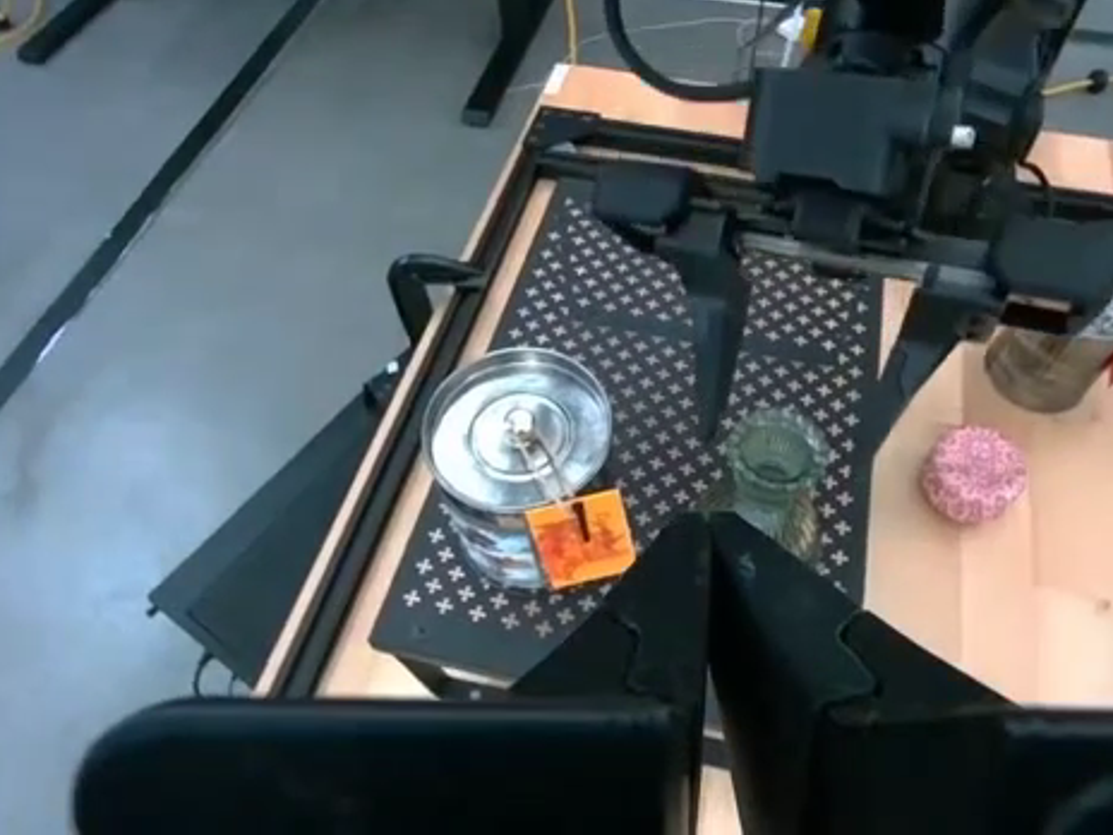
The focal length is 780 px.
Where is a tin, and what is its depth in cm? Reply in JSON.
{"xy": [516, 418], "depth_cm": 31.0}
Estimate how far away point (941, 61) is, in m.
0.282
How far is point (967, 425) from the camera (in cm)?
52.6
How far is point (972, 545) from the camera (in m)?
0.519
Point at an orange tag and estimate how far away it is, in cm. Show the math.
Pixel: (581, 531)
Edge pixels: (539, 551), (629, 528)
Size in pixels = sqrt((629 - 539)^2 + (551 - 528)^2) = 93 px
Actual size: about 3.6 cm
Depth = focal length * actual size / size in pixels = 780 * 3.6 / 93 = 30.2 cm
